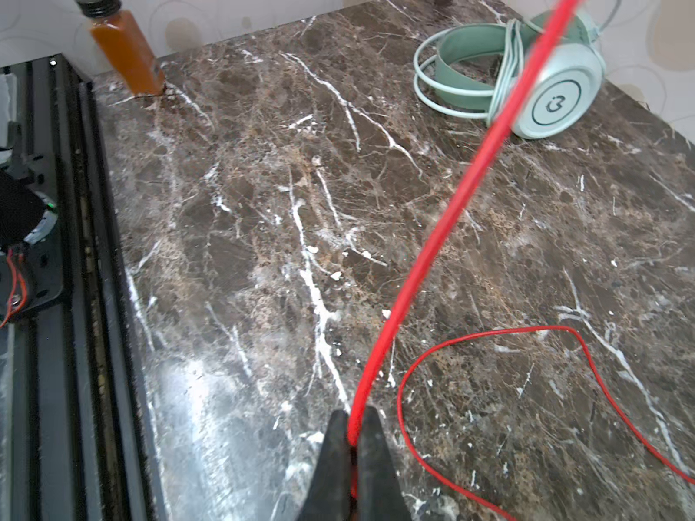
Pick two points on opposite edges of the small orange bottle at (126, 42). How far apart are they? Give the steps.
Physical span ≈ 5.0 cm
Edges: (105, 54), (142, 34)
Span in pixels = √((142 − 105)² + (54 − 34)²) = 42 px
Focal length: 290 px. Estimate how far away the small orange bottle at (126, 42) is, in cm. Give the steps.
Depth = focal length × physical span ÷ span in pixels = 290 × 5.0 ÷ 42 = 34.5 cm
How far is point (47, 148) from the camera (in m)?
0.364
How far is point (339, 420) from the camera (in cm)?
8.5
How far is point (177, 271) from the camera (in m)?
0.299
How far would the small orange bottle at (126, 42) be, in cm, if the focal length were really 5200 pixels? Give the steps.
Depth = focal length × physical span ÷ span in pixels = 5200 × 5.0 ÷ 42 = 619.0 cm
